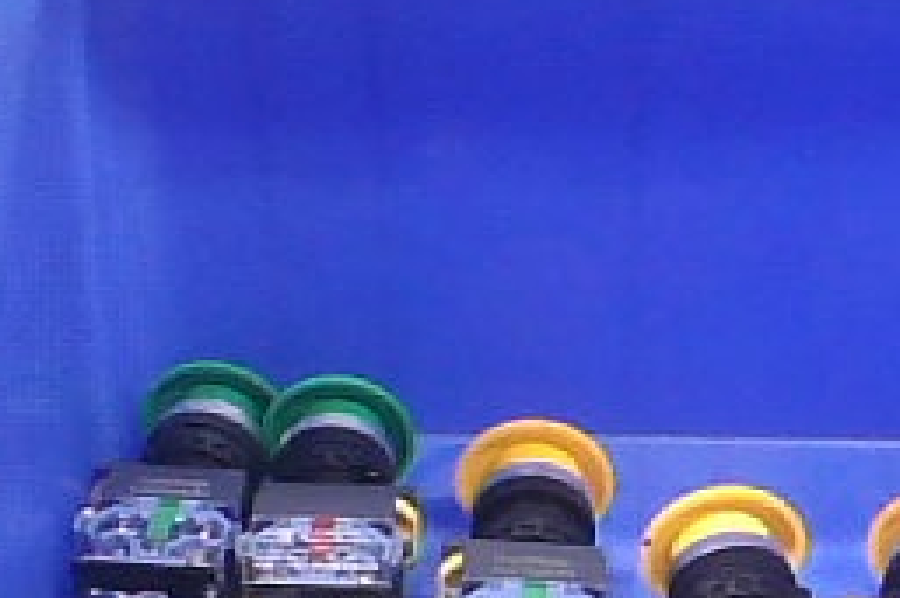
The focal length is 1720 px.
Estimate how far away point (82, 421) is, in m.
0.400
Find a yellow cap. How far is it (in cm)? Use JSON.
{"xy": [712, 512], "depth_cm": 38.7}
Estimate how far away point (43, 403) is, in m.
0.373
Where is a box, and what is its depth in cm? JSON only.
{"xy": [835, 173], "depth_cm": 42.7}
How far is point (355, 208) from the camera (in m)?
0.430
